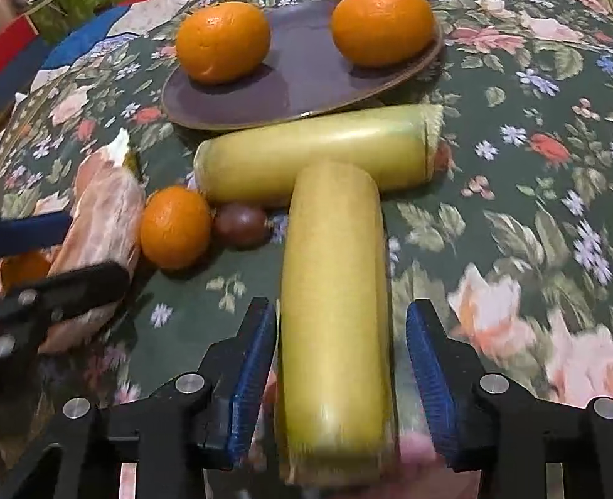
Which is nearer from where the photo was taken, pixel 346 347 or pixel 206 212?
pixel 346 347

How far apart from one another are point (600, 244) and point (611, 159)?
6.5cm

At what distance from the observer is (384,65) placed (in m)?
0.204

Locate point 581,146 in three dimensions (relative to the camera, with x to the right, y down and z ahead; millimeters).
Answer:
(149, -53, 166)

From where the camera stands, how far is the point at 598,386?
108mm

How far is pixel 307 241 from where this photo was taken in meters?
0.130

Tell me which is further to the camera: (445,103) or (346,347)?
(445,103)

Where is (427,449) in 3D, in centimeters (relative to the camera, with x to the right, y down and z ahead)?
(3.7, 6.5, 10.8)

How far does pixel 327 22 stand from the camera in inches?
10.45

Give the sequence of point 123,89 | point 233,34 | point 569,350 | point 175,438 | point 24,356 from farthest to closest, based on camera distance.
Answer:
point 123,89 > point 233,34 > point 569,350 > point 24,356 > point 175,438

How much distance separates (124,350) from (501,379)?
0.470 feet

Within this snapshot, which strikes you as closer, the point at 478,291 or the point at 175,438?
the point at 175,438

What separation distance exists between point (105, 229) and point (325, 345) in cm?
11.2

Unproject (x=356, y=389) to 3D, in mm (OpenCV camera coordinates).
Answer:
(13, 38, 100)

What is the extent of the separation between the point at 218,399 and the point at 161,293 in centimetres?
10.0

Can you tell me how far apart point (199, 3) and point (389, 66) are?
1.344ft

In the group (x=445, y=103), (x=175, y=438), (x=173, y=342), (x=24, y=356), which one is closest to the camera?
(x=175, y=438)

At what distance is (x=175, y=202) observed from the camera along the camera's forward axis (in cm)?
16.2

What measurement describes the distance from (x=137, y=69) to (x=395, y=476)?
0.351 metres

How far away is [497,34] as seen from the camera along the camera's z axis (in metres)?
0.232

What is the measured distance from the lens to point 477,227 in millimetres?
148

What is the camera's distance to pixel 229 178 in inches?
6.59

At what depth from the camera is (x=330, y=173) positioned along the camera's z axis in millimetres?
147
